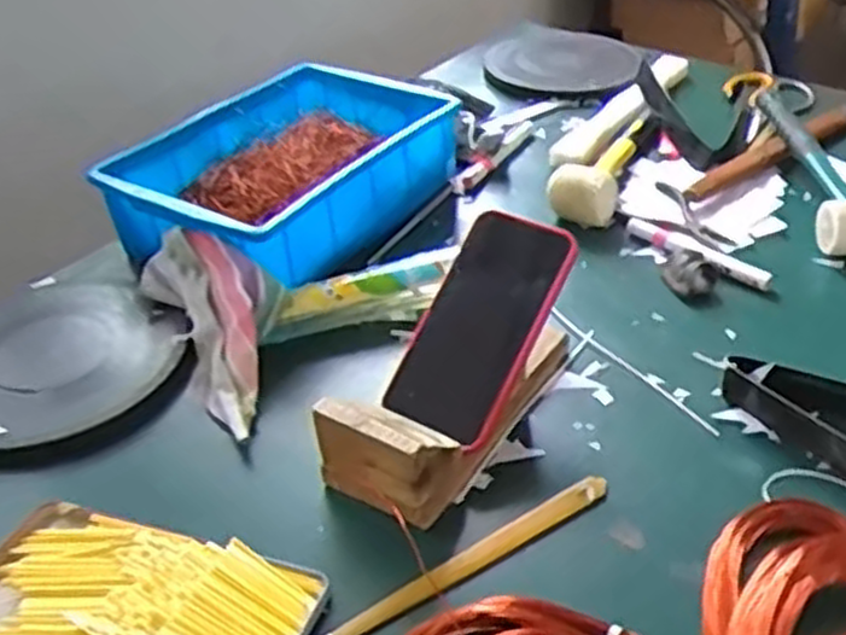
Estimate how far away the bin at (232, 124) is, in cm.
87.3
